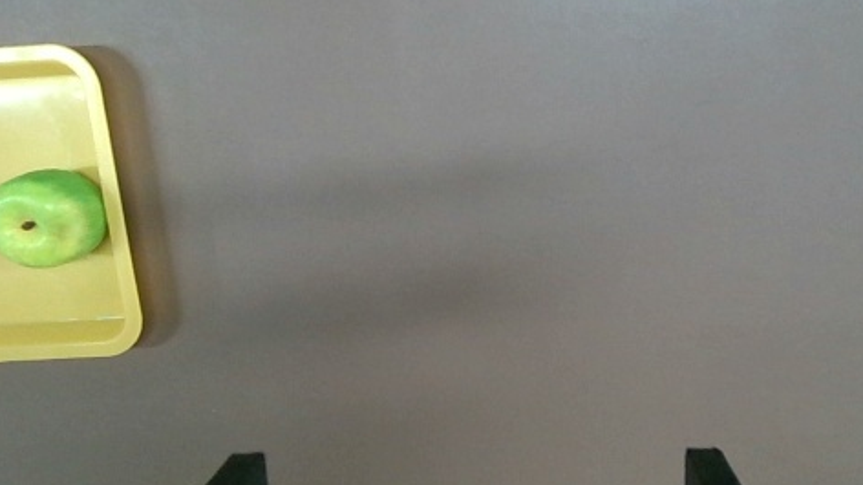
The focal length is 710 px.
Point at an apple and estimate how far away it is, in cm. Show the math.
Position in the image: (46, 216)
Edges: (34, 173), (57, 265)
Size in pixels = sqrt((57 - 34)^2 + (265 - 173)^2) = 95 px
Real size: about 7.4 cm
Depth = focal length * real size / size in pixels = 710 * 7.4 / 95 = 55.3 cm
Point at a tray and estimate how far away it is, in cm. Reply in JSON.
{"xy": [28, 323], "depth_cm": 62.9}
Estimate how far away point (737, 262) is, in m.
0.59
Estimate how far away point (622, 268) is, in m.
0.60
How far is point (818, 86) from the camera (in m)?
0.56
